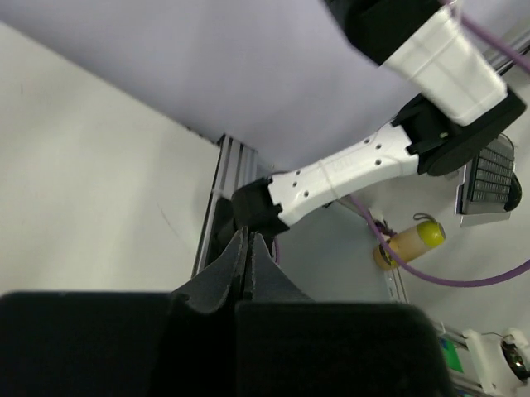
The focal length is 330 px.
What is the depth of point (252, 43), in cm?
59.2
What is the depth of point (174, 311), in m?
0.038
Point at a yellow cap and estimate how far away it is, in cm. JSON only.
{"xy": [431, 231], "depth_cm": 73.8}
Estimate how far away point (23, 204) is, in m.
0.404
